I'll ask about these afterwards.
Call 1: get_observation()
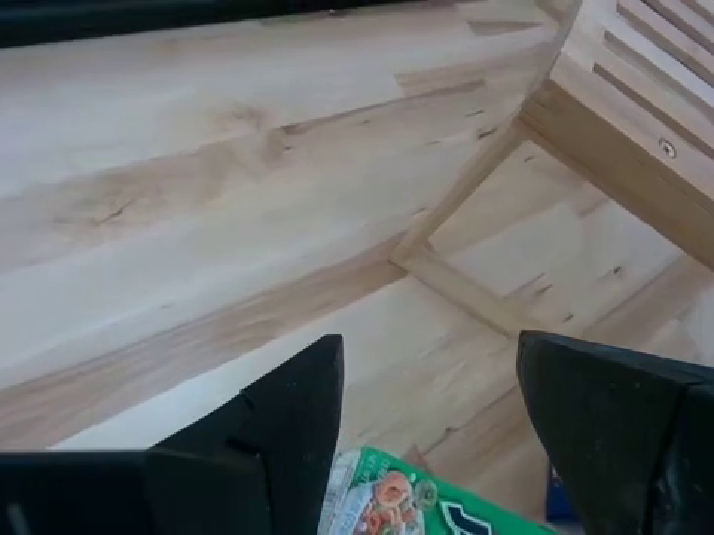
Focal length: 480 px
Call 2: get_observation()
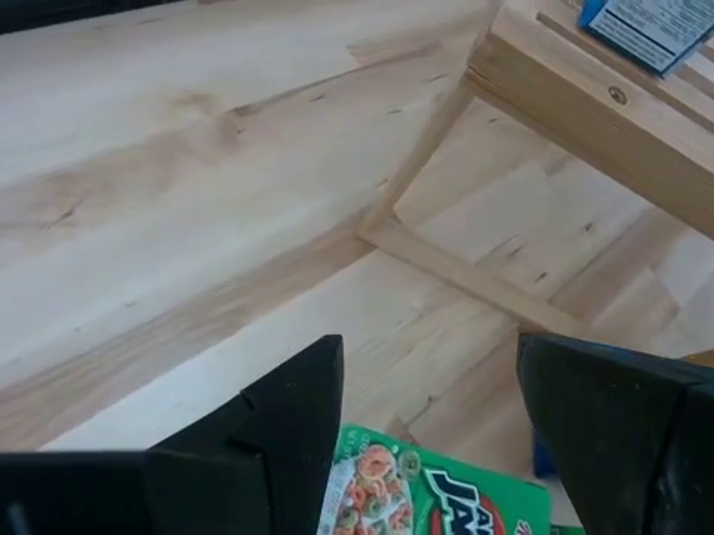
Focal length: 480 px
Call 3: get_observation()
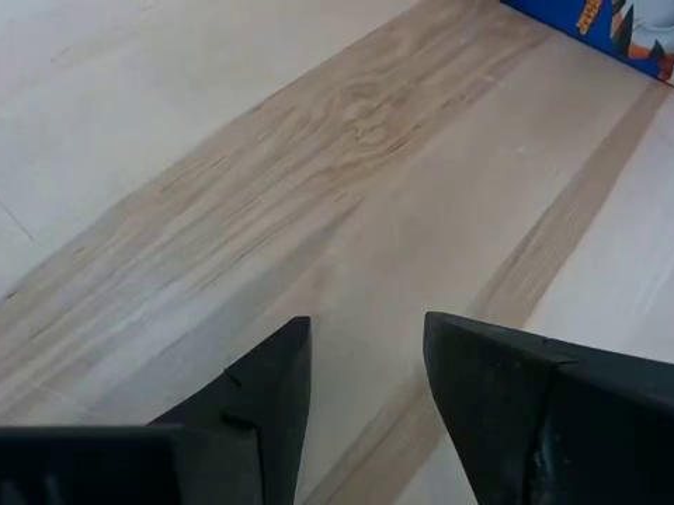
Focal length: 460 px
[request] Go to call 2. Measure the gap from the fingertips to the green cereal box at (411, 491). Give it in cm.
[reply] I estimate 14.9 centimetres.
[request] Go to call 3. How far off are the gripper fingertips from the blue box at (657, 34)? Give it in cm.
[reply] Around 17.0 centimetres, I'd say.
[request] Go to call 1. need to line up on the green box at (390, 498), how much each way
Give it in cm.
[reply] 0.8 centimetres left and 12.3 centimetres down to line up with the green box at (390, 498).
